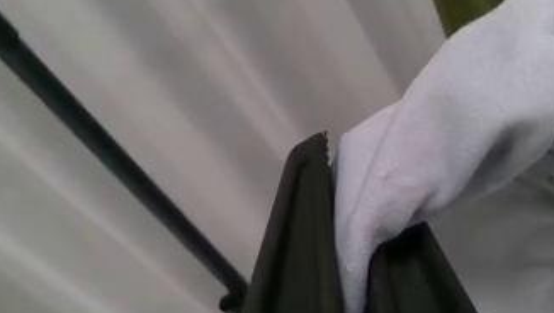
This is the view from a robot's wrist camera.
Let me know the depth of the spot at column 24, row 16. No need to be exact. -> ~85 cm
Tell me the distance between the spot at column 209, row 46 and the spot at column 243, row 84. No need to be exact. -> ~10 cm
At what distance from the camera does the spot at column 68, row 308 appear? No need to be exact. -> ~119 cm
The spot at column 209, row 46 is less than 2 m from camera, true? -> Yes
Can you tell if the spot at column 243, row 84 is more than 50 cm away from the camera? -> Yes
